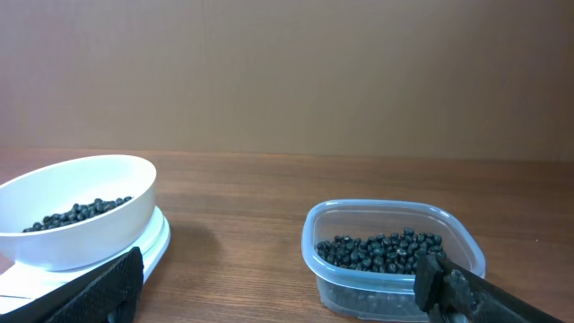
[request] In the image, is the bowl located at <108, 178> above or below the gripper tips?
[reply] above
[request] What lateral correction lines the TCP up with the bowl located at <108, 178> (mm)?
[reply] left by 238 mm
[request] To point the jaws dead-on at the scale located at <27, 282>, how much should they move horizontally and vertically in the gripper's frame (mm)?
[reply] left by 264 mm, down by 165 mm
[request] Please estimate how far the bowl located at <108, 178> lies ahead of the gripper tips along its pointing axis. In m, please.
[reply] ~0.271 m
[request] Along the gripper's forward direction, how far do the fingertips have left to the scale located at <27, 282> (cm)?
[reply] ~14.4 cm
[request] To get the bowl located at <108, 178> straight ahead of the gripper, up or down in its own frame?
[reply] down
